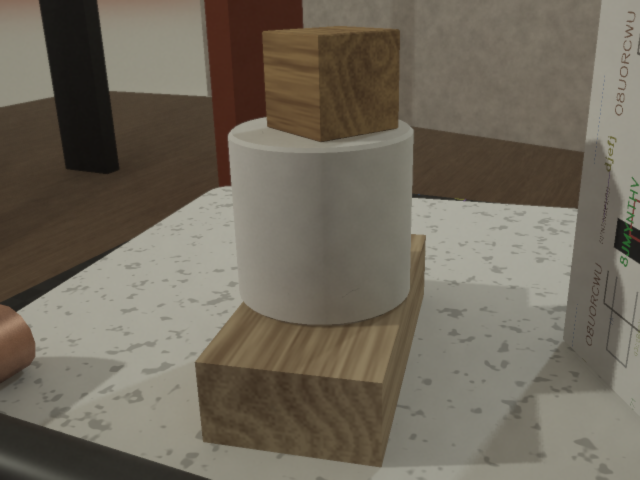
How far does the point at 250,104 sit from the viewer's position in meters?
2.541

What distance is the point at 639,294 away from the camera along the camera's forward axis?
0.714 feet

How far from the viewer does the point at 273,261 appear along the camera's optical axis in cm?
22.1

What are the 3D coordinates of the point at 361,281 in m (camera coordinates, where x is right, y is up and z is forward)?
(0.014, -0.014, 0.222)

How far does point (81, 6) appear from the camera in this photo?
116.88 inches

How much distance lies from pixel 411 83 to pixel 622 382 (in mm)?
3955

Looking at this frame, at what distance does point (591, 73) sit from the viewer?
10.768 feet

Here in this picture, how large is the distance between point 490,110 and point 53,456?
3762 millimetres

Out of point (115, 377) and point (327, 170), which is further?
point (115, 377)

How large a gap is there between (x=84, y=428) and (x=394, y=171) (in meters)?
0.132

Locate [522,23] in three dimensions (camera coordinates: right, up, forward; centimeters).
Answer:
(102.9, 110.0, 345.7)

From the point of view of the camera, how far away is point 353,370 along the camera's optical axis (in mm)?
200

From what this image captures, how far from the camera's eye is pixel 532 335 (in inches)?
10.88

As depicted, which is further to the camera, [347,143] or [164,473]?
[347,143]

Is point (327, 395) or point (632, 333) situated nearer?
point (327, 395)

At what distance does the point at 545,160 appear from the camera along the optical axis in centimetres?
327.4

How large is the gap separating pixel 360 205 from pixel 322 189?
13 millimetres

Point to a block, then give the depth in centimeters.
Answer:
(332, 81), 20.7 centimeters
